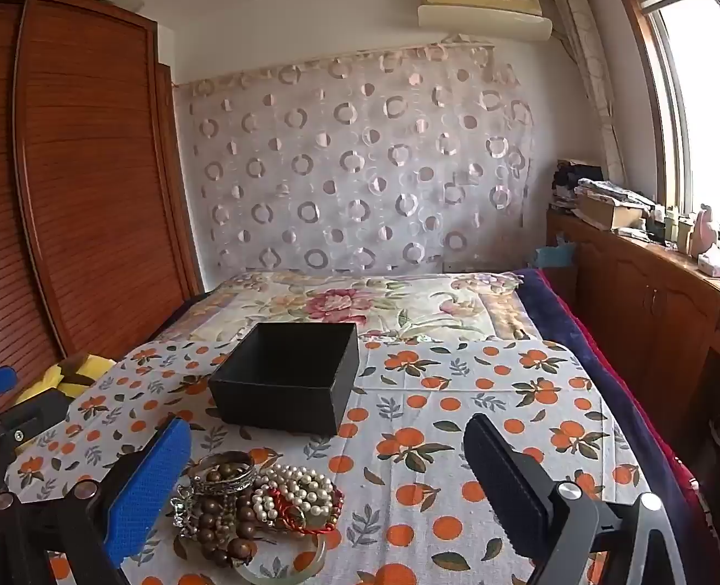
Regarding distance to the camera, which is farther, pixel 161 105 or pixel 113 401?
pixel 161 105

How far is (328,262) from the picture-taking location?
7.519 ft

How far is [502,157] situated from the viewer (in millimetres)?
1898

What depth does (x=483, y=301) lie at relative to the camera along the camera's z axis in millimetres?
1215

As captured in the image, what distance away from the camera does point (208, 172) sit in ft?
6.935

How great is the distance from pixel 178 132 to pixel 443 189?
1901 millimetres

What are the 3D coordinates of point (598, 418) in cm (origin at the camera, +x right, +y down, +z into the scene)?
(25.1, 12.0, 26.6)

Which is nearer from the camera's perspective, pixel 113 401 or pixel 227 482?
pixel 227 482

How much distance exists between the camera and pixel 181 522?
0.606 feet

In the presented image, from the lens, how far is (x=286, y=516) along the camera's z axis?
0.645ft

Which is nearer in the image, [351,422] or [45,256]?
[351,422]

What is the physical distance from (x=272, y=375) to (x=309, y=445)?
13.4 cm

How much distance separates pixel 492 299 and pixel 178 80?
2.516m

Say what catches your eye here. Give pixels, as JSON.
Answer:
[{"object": "pale green bangle", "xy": [280, 574]}]

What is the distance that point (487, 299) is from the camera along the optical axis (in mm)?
1224

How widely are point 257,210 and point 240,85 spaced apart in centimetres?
92.3

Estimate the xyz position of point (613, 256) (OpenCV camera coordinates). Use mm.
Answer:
(1229, -207, 1288)

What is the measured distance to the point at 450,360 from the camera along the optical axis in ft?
1.313
